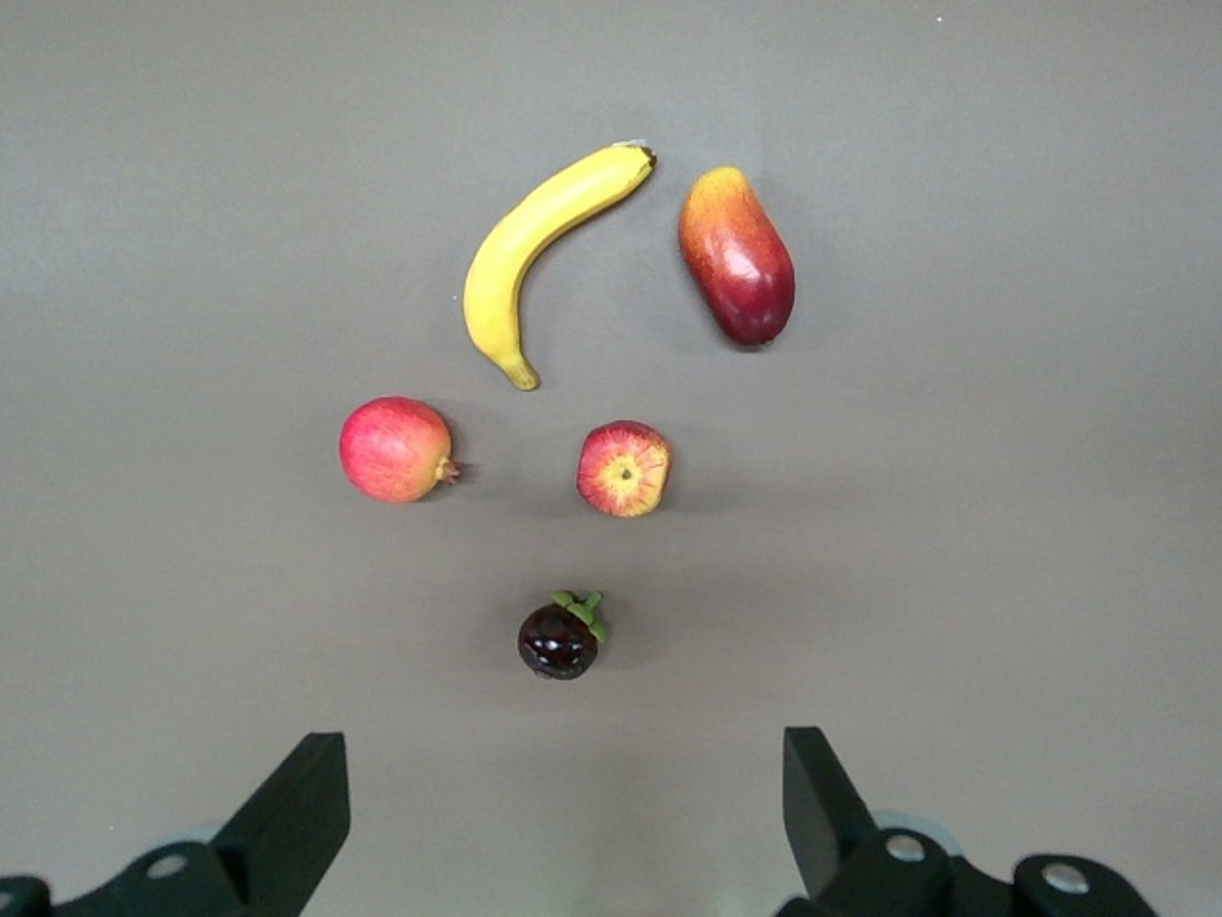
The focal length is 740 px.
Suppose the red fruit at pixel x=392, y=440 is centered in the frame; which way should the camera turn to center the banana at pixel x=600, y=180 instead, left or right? right
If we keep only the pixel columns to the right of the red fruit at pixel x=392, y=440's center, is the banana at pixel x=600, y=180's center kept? yes
